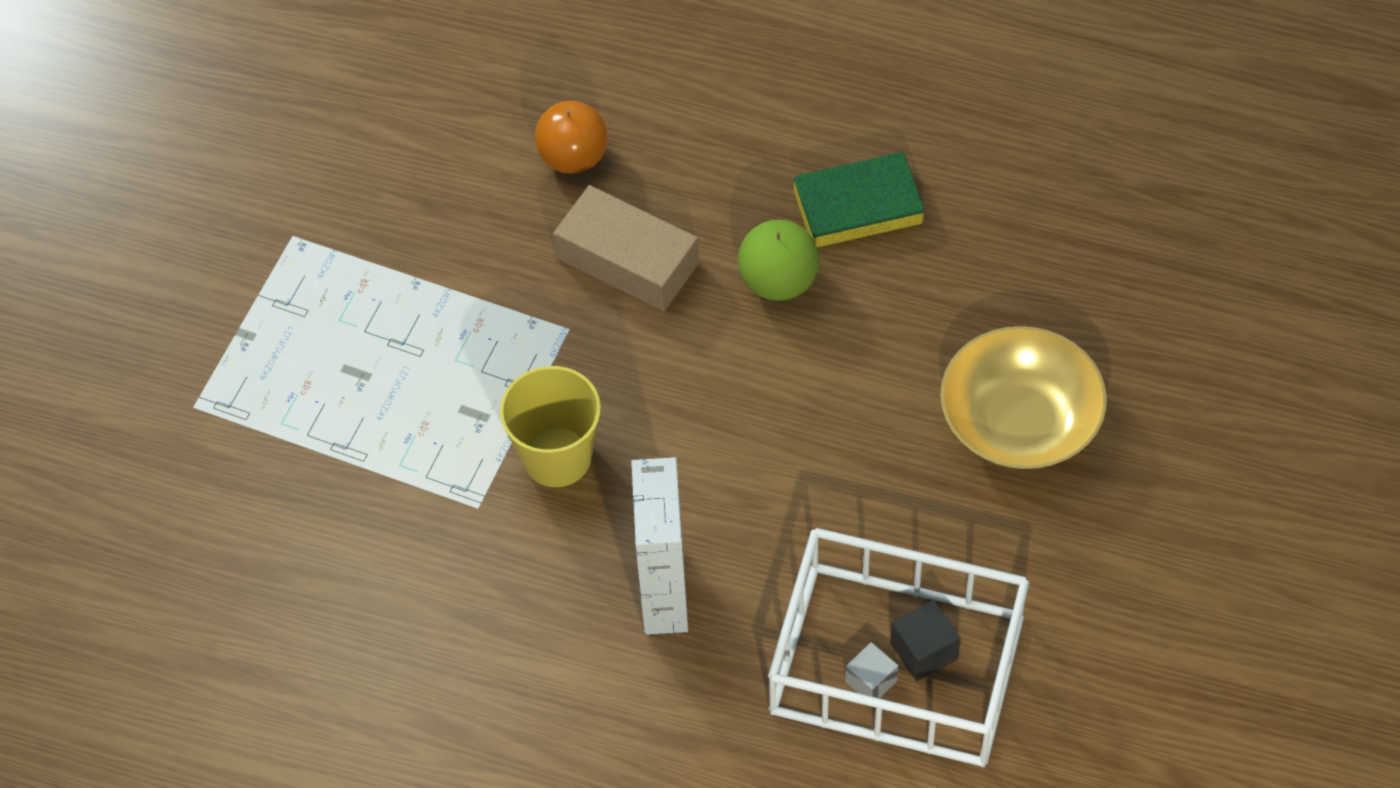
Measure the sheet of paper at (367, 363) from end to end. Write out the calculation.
True size ≈ 26.9 cm
Edge pixels: (244, 319), (499, 410)
Apparent size = √((499 − 244)² + (410 − 319)²) = 271 px
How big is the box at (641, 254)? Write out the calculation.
True size ≈ 13.2 cm
Edge pixels: (565, 217), (687, 277)
Apparent size = √((687 − 565)² + (277 − 217)²) = 136 px
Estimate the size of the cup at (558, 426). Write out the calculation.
True size ≈ 10.6 cm
Edge pixels: (530, 370), (582, 474)
Apparent size = √((582 − 530)² + (474 − 370)²) = 116 px
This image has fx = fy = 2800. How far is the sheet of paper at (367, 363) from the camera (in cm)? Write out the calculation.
Distance from the camera = focal length × true size ÷ apparent size = 2800 × 26.9 ÷ 271 = 277.9 cm
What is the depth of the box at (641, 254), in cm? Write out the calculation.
Distance from the camera = focal length × true size ÷ apparent size = 2800 × 13.2 ÷ 136 = 271.8 cm
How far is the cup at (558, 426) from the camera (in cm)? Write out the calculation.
Distance from the camera = focal length × true size ÷ apparent size = 2800 × 10.6 ÷ 116 = 255.9 cm
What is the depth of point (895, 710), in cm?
238.5
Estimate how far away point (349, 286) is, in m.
2.713
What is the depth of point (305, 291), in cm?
271.1
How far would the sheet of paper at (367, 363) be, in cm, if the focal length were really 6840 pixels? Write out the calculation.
Distance from the camera = focal length × true size ÷ apparent size = 6840 × 26.9 ÷ 271 = 679.0 cm
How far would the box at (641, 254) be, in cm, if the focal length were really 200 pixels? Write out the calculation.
Distance from the camera = focal length × true size ÷ apparent size = 200 × 13.2 ÷ 136 = 19.4 cm
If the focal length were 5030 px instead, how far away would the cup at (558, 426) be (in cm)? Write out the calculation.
Distance from the camera = focal length × true size ÷ apparent size = 5030 × 10.6 ÷ 116 = 459.6 cm
